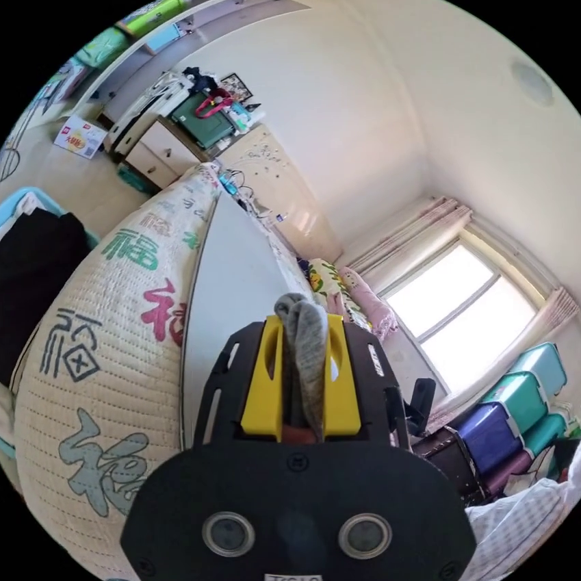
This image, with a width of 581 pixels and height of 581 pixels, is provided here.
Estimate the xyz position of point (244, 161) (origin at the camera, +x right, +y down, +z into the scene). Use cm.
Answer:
(-46.0, -126.1, 163.5)

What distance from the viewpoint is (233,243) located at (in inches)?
24.34

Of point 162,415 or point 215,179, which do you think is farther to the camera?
point 215,179

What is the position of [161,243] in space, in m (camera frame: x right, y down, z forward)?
(-0.234, -0.089, 0.301)

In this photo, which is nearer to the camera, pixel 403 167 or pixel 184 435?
pixel 184 435

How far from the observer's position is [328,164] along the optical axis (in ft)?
6.416

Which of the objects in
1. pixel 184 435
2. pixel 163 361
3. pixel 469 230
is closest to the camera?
pixel 184 435

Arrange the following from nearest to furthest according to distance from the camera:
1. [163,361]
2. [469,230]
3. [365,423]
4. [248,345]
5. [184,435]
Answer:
[365,423] < [248,345] < [184,435] < [163,361] < [469,230]

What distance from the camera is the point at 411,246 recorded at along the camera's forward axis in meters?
2.078

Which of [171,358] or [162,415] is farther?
[171,358]

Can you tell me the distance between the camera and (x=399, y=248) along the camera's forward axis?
2170mm

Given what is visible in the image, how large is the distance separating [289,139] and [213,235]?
6.067ft

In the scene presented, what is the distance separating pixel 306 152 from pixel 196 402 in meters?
2.332

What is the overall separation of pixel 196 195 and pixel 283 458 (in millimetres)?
827

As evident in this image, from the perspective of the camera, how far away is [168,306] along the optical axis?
228 millimetres

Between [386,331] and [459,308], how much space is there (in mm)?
969

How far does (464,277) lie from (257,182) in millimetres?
2599

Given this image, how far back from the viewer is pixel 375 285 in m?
2.155

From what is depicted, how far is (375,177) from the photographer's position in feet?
7.035

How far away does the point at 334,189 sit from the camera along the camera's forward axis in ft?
7.150

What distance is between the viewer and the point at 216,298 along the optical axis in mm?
331

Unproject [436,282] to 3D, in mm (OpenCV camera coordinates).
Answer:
(1805, -140, 1950)

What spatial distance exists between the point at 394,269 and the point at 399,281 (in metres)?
0.243
